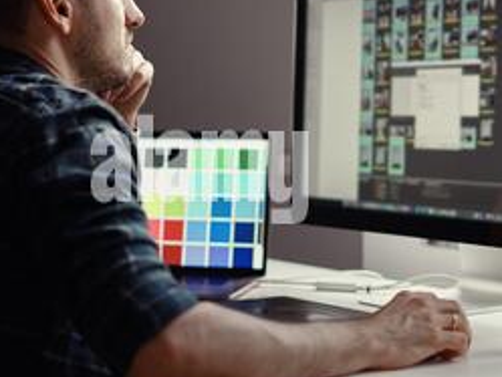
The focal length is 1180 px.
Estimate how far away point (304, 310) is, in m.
1.472
